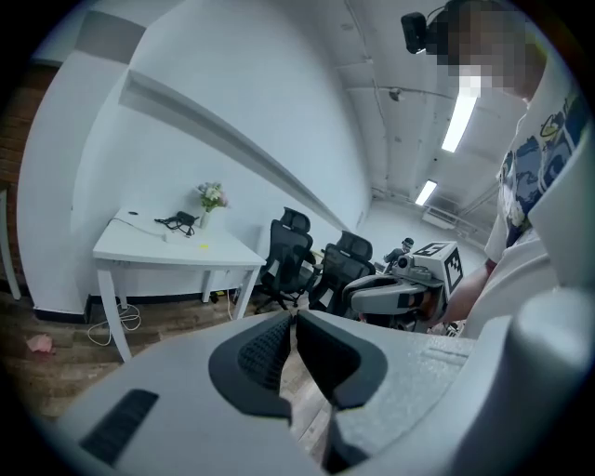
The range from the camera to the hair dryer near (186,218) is 80.5 cm.
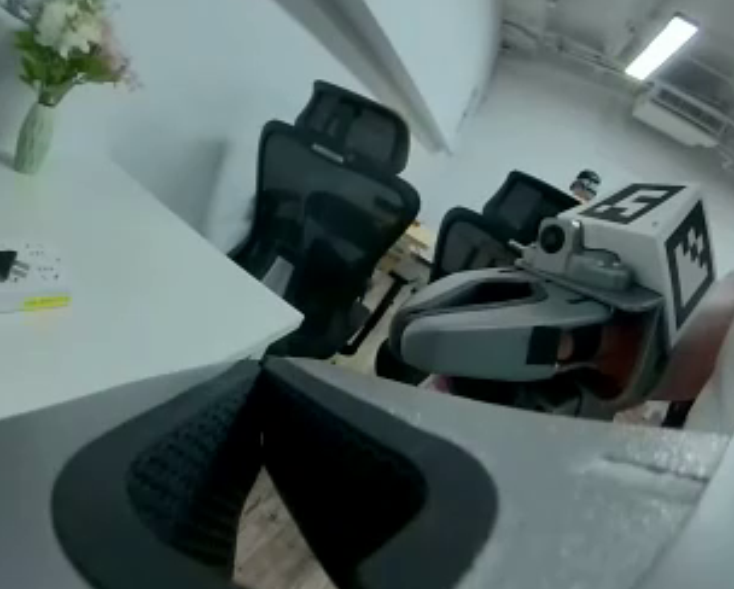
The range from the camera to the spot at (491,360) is 18.0 cm.
